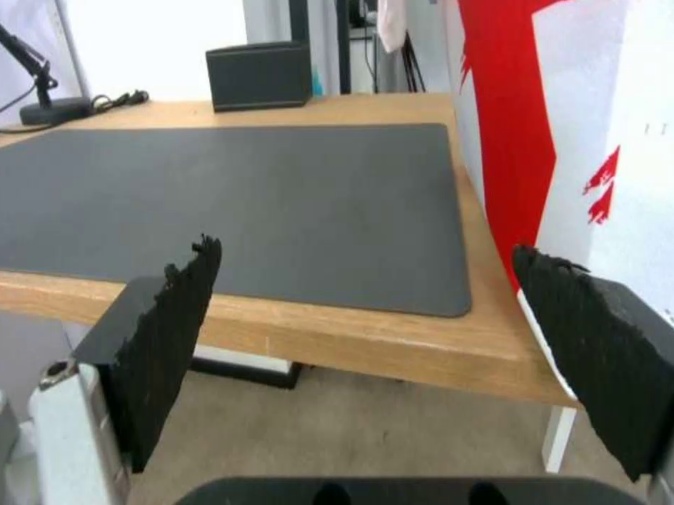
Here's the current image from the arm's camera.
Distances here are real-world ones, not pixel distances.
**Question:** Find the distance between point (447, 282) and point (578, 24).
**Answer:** About 144 mm, straight-line.

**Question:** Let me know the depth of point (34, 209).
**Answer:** I'd estimate 407 mm.

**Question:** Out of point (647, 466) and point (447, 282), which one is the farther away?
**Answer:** Point (447, 282), it's more distant.

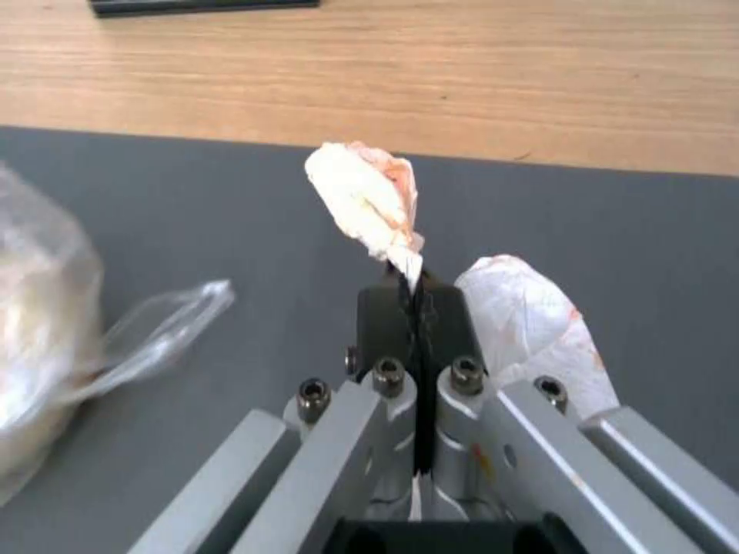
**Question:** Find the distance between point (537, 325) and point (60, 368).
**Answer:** About 169 mm, straight-line.

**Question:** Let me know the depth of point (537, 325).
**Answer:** I'd estimate 130 mm.

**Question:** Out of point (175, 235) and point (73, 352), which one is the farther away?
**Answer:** Point (175, 235), it's more distant.

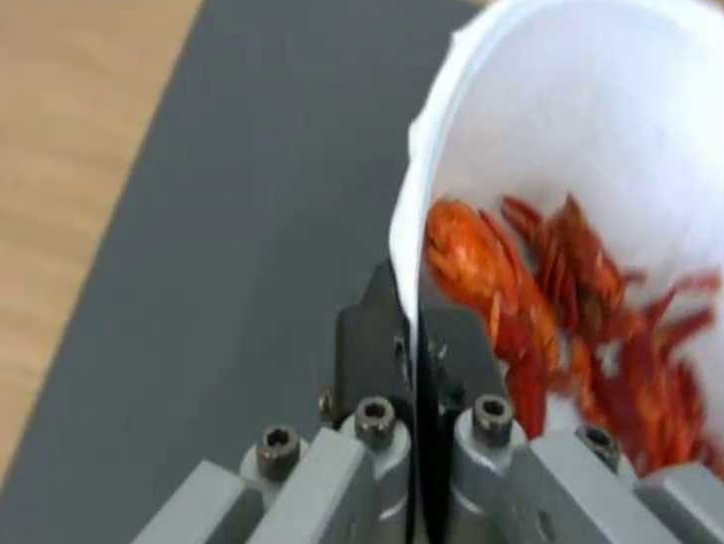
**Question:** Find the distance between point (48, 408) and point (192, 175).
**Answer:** About 117 mm, straight-line.

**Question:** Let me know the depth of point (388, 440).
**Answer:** I'd estimate 94 mm.

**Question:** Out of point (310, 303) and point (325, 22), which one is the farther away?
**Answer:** Point (325, 22), it's more distant.

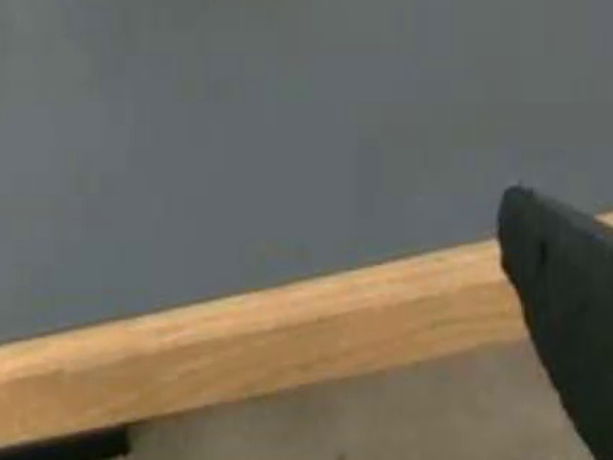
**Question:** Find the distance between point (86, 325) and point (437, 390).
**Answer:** About 1117 mm, straight-line.

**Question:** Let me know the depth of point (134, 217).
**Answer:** I'd estimate 261 mm.

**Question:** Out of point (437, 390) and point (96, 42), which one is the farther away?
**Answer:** Point (437, 390), it's more distant.

